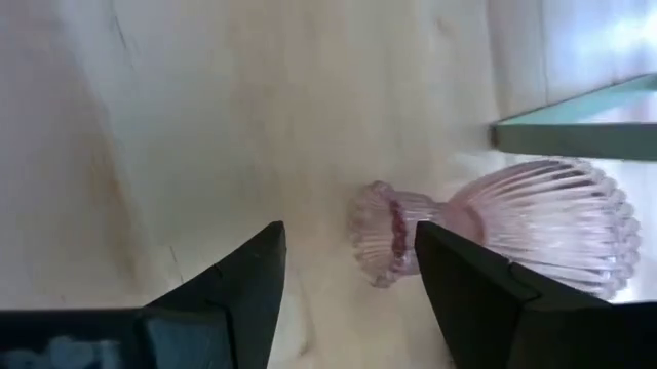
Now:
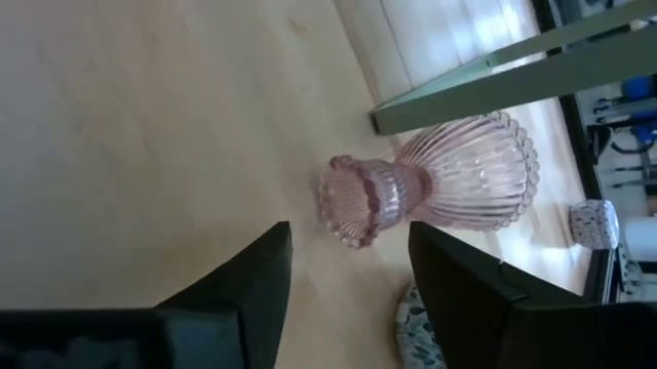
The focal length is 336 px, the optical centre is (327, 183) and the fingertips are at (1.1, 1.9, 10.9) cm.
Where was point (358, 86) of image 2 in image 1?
[486, 95]
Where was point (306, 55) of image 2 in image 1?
[443, 57]
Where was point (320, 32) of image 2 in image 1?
[464, 33]
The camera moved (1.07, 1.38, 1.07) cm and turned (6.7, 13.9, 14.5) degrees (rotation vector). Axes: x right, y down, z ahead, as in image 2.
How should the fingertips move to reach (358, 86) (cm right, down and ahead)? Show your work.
Match in image 1: (486, 95)
Lens distortion: small
With the camera's turn undone = (486, 95) rotated by (-6.7, -13.9, -14.5) degrees = (374, 117)
Parallax in y = 117 - 86 = 31 px
Pixels from centre = 117 - 183 = -66 px
Depth = (focal length * move down - pixels from centre * move ahead) / parallax = (336 * 1.38 - (-66) * 1.07) / 31 = (463.68 - (-70.62)) / 31 = 534.3 / 31 = 17.2 cm
Right of the camera = (x - centre x) * depth / focal length = (358 - 327) * 17.2 / 336 = 1.6 cm
Down from the camera = (y - centre y) * depth / focal length = (86 - 183) * 17.2 / 336 = -5.0 cm
From the fingertips = (right, down, depth) - fingertips = (1.6, -5.0, 17.2) - (1.1, 1.9, 10.9) = (0.5, -6.9, 6.3) cm
Would closing now pinch that exact spot? no
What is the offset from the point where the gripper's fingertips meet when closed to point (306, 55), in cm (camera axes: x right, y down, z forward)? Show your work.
Match in image 1: (443, 57)
Lens distortion: small
With the camera's turn undone = (443, 57) rotated by (-6.7, -13.9, -14.5) degrees = (328, 91)
Parallax in y = 91 - 55 = 36 px
Pixels from centre = 91 - 183 = -92 px
Depth = (focal length * move down - pixels from centre * move ahead) / parallax = (336 * 1.38 - (-92) * 1.07) / 36 = (463.68 - (-98.44)) / 36 = 562.12 / 36 = 15.6 cm
Right of the camera = (x - centre x) * depth / focal length = (306 - 327) * 15.6 / 336 = -1.0 cm
Down from the camera = (y - centre y) * depth / focal length = (55 - 183) * 15.6 / 336 = -5.9 cm
From the fingertips = (right, down, depth) - fingertips = (-1.0, -5.9, 15.6) - (1.1, 1.9, 10.9) = (-2.1, -7.8, 4.7) cm
Would closing now pinch that exact spot? no
